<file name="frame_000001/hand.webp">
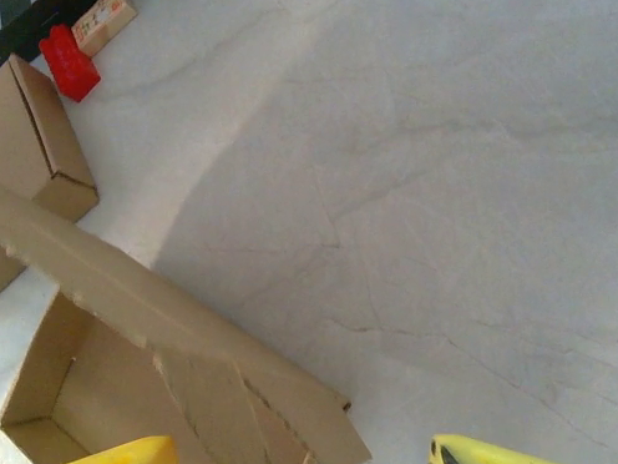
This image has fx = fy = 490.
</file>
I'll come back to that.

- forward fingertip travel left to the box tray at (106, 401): 8 in
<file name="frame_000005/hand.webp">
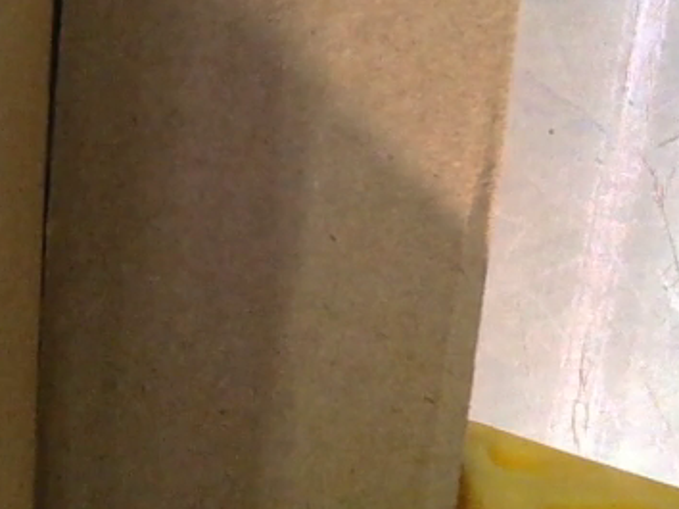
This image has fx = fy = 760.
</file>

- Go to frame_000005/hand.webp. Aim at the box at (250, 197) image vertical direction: up
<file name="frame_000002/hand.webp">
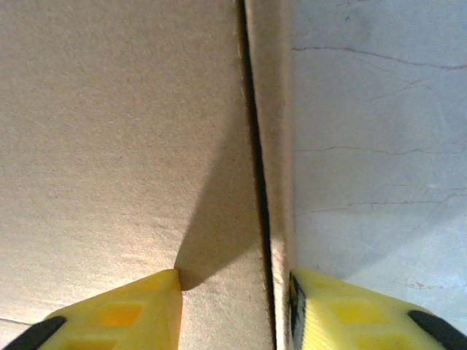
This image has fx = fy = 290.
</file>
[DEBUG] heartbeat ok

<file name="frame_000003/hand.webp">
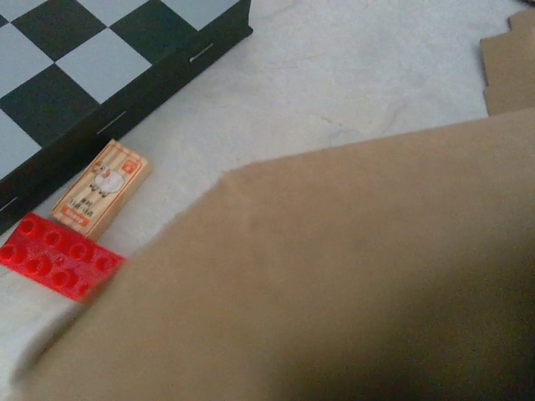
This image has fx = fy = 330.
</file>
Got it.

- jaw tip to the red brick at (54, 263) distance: 6 in
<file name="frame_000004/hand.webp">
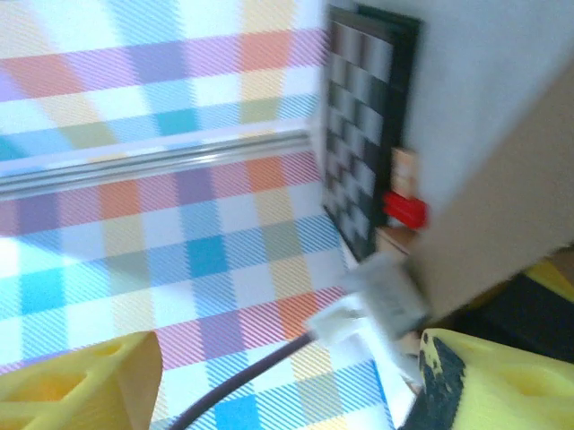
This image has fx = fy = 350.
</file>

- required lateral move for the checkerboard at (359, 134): right
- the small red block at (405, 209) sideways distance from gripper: right: 6 in
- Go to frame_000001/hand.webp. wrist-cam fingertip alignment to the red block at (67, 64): left: 8 in, up: 2 in
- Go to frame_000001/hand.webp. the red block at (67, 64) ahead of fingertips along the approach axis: 15 in
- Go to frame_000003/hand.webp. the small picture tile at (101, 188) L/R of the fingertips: left
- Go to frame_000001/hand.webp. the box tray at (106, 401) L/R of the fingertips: left
